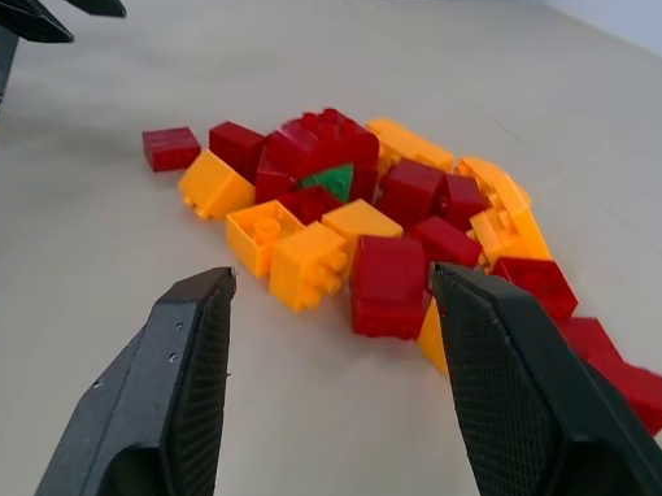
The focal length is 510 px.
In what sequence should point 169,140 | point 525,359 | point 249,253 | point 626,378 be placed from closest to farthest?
point 525,359, point 626,378, point 249,253, point 169,140

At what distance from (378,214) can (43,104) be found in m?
0.266

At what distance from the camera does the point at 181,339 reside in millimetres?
69

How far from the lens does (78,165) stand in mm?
311

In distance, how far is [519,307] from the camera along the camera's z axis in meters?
0.075

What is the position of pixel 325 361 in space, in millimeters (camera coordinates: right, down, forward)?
(-3, 49, 223)

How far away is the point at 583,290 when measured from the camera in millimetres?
288

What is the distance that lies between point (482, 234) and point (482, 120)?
8.35 inches

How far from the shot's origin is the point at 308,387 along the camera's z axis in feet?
0.693

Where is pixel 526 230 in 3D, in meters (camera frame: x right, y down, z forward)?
(0.101, -0.009, 0.268)

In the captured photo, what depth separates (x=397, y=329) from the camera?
9.31 inches

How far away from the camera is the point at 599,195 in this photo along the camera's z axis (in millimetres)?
376

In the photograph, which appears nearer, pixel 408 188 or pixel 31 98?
pixel 408 188

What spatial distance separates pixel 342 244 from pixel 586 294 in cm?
14.4

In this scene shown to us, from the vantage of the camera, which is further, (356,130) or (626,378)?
(356,130)

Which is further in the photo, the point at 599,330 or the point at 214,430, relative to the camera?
the point at 599,330

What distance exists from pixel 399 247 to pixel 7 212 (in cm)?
20.9

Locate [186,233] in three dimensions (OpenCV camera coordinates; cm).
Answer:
(-7.8, -0.8, 27.4)

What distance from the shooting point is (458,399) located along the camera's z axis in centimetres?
9.0

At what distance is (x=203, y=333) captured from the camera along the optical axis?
0.237 feet

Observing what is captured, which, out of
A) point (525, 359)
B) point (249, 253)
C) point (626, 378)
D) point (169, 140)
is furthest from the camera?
point (169, 140)

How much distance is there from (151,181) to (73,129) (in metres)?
0.085

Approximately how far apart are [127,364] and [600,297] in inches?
10.94
